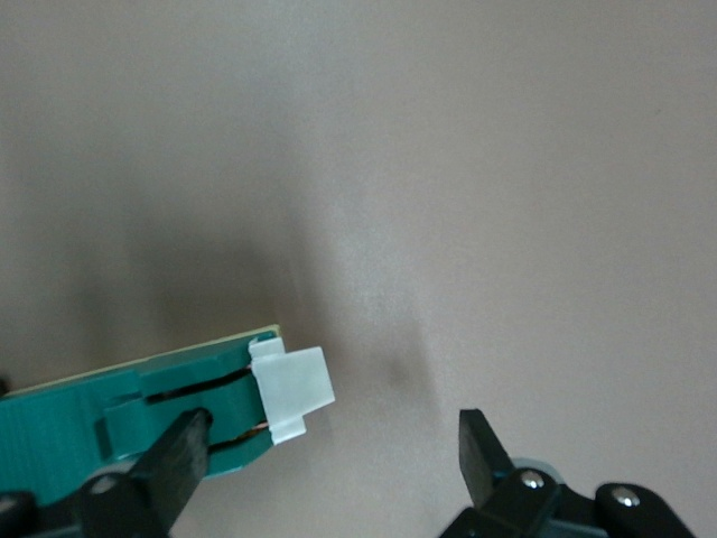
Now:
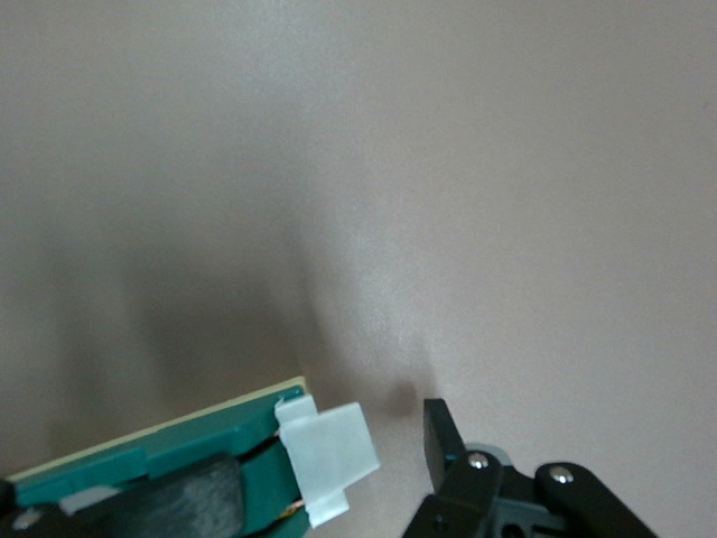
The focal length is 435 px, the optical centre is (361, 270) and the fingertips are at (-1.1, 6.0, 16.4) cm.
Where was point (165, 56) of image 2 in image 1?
[173, 31]
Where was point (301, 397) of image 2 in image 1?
[273, 338]
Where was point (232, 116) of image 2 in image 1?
[230, 90]
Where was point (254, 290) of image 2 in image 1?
[240, 248]
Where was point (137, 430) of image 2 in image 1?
[133, 359]
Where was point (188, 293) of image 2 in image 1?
[182, 246]
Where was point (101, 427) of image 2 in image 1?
[102, 356]
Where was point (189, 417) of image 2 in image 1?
[177, 351]
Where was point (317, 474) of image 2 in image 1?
[281, 401]
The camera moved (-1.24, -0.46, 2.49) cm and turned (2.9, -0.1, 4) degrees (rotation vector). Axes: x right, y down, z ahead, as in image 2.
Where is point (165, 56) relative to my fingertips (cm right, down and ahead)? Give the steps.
Same point in image 1: (173, 31)
Lens distortion: small
With the camera's turn undone = (173, 31) rotated by (-2.9, 0.1, -4) degrees = (164, 72)
Shift in y = 72 − 56 = 16 px
Pixels from centre = 72 − 270 = -198 px
Depth = (focal length × move down − pixels from centre × move ahead) ÷ shift = (435 × (-0.46) − (-198) × 2.49) ÷ 16 = (-200.1 − (-493.02)) ÷ 16 = 292.92 ÷ 16 = 18.3 cm
Right of the camera ≈ -8.4 cm
Down from the camera ≈ -9.1 cm
Offset = (right, down, depth) − fingertips = (-8.4, -9.1, 18.3) − (-1.1, 6.0, 16.4) = (-7.3, -15.1, 1.9) cm
Between the fingers? no
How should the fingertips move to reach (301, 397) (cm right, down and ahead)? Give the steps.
Same point in image 1: (273, 338)
Lens distortion: small
With the camera's turn undone = (273, 338) rotated by (-2.9, 0.1, -4) degrees = (279, 367)
Shift in y = 367 − 397 = -30 px
Pixels from centre = 367 − 270 = 97 px
Depth = (focal length × move down − pixels from centre × move ahead) ÷ shift = (435 × (-0.46) − 97 × 2.49) ÷ (-30) = (-200.1 − 241.53) ÷ (-30) = -441.63 ÷ (-30) = 14.7 cm
Right of the camera = (x − centre x) × depth ÷ focal length = (301 − 361) × 14.7 ÷ 435 = -2.0 cm
Down from the camera = (y − centre y) × depth ÷ focal length = (397 − 270) × 14.7 ÷ 435 = 4.3 cm
Offset = (right, down, depth) − fingertips = (-2.0, 4.3, 14.7) − (-1.1, 6.0, 16.4) = (-0.9, -1.7, -1.7) cm
Between the fingers? no
